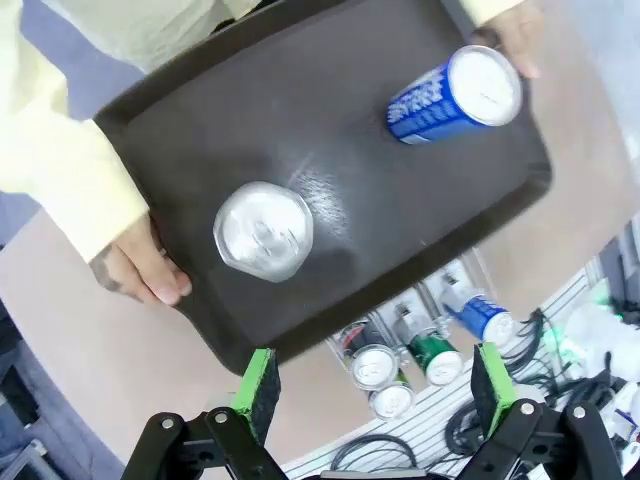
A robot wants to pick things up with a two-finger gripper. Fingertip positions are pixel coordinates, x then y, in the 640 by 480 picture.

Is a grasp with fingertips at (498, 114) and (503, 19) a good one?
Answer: No

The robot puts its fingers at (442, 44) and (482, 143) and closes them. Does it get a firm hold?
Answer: Yes

